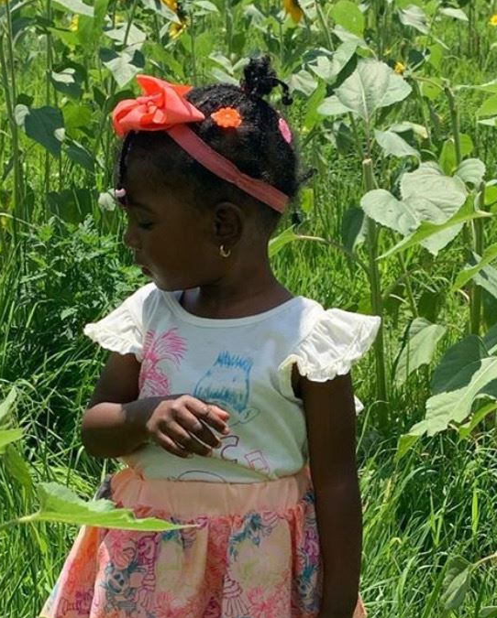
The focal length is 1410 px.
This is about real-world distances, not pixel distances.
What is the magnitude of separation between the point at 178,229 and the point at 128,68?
2.00 meters

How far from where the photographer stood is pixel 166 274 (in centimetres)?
190

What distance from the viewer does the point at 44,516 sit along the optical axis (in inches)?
45.8

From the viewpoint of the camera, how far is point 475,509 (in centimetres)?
256

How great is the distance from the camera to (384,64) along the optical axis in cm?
300

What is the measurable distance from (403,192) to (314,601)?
2.49ft

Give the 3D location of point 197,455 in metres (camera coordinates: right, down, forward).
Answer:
(-0.06, 0.19, 1.80)

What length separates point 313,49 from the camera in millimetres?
3472

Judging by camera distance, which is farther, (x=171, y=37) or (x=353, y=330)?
(x=171, y=37)

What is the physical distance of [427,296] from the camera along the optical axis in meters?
3.21

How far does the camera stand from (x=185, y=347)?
1.92 metres

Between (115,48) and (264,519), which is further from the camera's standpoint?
(115,48)

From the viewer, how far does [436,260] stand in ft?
11.9

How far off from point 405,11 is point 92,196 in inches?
40.9

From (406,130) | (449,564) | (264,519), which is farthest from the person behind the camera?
(406,130)

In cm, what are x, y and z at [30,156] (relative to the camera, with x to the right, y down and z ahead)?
(-68, -48, 458)

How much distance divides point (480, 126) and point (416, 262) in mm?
951

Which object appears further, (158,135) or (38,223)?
(38,223)

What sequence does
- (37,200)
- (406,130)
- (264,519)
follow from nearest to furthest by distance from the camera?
1. (264,519)
2. (406,130)
3. (37,200)

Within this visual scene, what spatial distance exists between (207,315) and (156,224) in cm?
15

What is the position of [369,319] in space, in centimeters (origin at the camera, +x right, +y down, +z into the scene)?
(16, 1, 190)

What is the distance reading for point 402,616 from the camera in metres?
2.32

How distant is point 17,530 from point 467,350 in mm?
824
